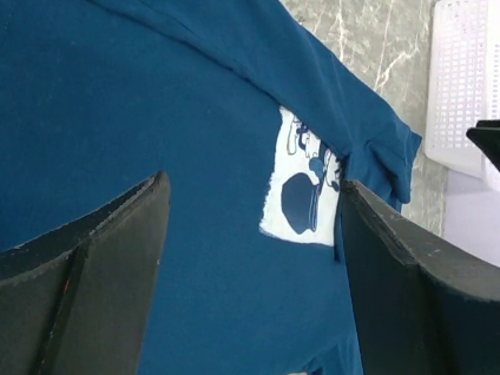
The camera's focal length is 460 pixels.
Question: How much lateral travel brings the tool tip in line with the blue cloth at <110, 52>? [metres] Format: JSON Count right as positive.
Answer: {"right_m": -0.090}

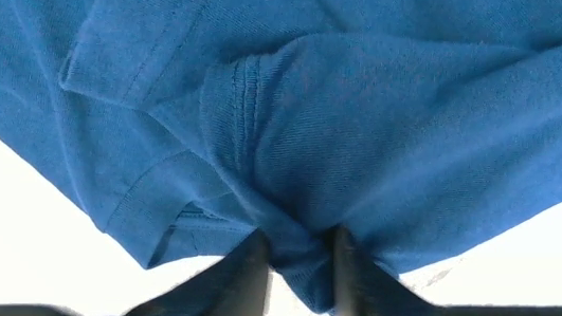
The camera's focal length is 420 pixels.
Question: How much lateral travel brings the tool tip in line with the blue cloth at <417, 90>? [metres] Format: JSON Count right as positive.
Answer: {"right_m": 0.035}

